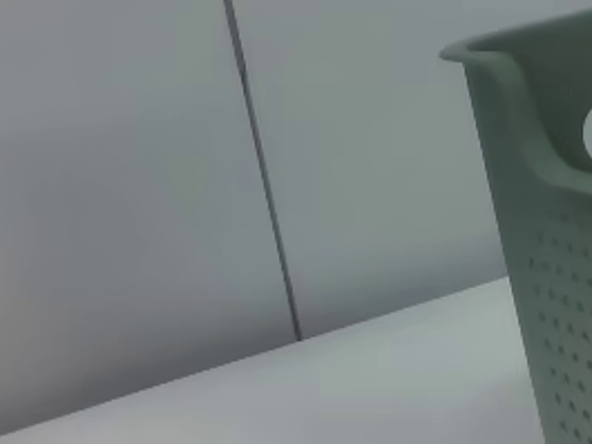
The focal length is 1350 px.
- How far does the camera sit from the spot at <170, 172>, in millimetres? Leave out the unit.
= 860
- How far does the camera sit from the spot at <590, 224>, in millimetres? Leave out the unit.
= 417
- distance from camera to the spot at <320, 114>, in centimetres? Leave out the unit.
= 88
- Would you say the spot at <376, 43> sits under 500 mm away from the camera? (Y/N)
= N
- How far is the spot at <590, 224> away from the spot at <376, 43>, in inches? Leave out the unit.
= 19
